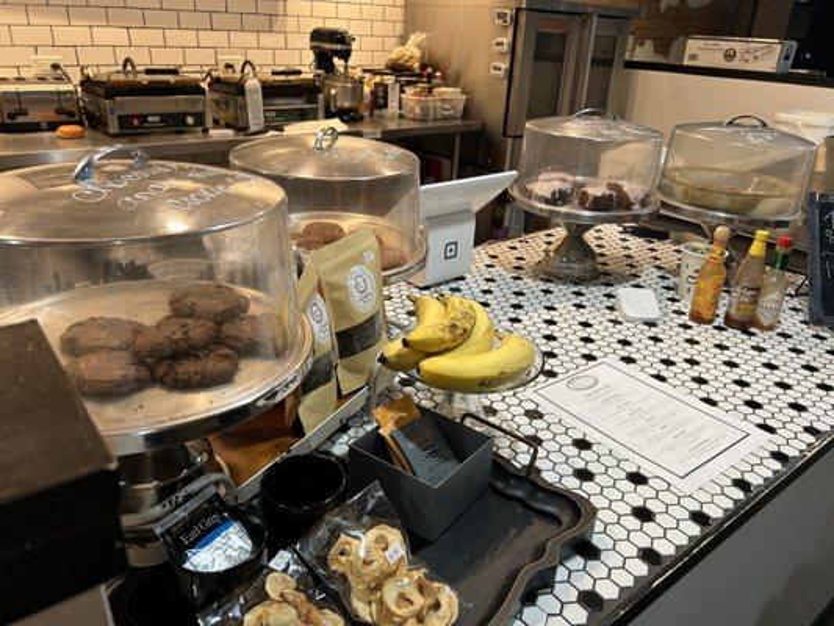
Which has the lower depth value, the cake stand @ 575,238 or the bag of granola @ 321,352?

bag of granola

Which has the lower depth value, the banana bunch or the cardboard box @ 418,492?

cardboard box

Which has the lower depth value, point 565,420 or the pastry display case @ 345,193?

point 565,420

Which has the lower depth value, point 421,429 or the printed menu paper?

point 421,429

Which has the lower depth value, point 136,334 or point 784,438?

point 136,334

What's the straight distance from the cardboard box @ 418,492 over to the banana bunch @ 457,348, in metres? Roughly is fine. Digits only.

0.23

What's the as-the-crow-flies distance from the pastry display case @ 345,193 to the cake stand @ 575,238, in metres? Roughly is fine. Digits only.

0.49

